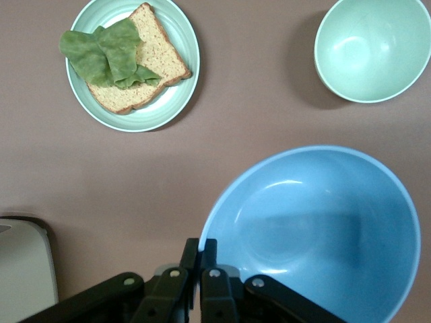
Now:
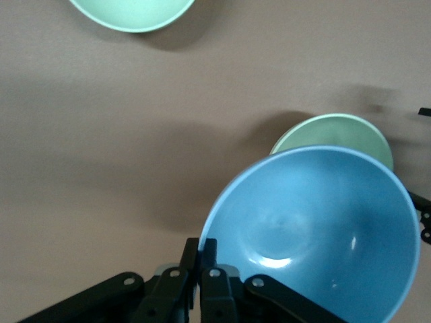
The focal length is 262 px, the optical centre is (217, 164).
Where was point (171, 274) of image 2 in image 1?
on the gripper
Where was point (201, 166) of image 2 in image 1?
[412, 187]
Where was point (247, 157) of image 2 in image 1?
out of view
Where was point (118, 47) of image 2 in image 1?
[337, 112]
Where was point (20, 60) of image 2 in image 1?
[266, 137]
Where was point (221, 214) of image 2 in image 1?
moved
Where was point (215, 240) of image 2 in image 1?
on the gripper
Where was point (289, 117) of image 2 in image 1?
out of view
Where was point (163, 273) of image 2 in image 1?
on the gripper
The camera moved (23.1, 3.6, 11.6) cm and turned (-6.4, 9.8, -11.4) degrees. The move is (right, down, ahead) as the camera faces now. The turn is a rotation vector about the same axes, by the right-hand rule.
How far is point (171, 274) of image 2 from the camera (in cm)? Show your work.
Same point in image 1: it moves with the camera, so can't triangulate
Estimated depth ≈ 11.7 cm
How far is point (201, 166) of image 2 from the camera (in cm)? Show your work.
Same point in image 1: (412, 187)
Lens distortion: small
With the camera's turn undone = (412, 187) rotated by (6.4, -9.8, 11.4) degrees = (344, 187)
Disparity in x = 344 - 201 = 143 px
Pixels from centre = 344 - 217 = 127 px
Depth = (focal length × move right - pixels from centre × move ahead) / disparity = (262 × 23.1 - 127 × 11.6) / 143 = (6052.2 - 1473.2) / 143 = 4579 / 143 = 32.0 cm
